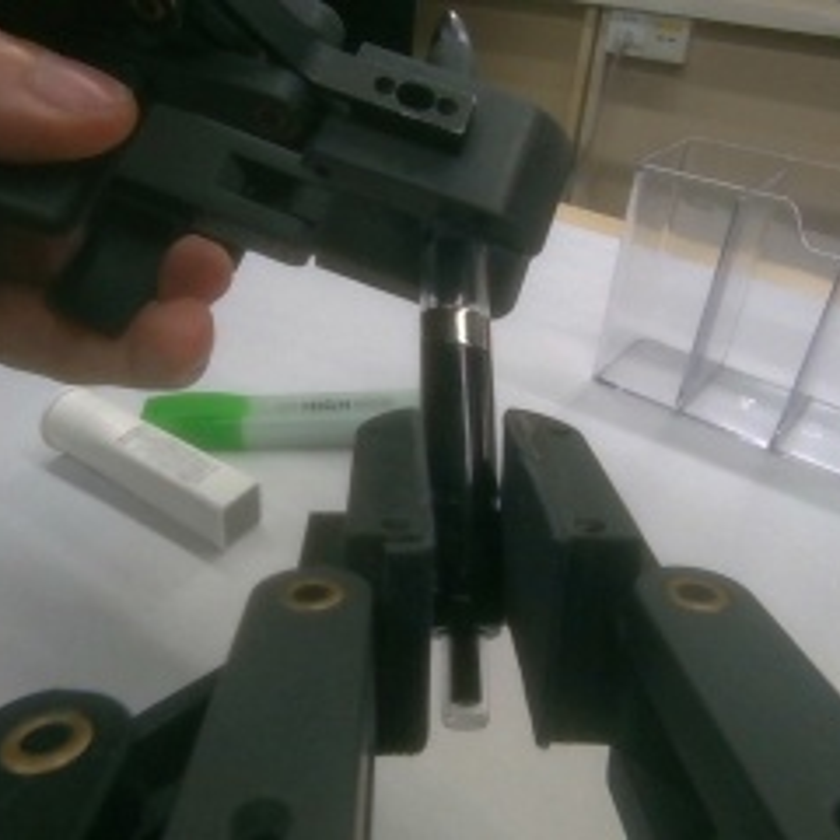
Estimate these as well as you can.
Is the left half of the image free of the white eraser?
no
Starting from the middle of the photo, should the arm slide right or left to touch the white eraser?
left
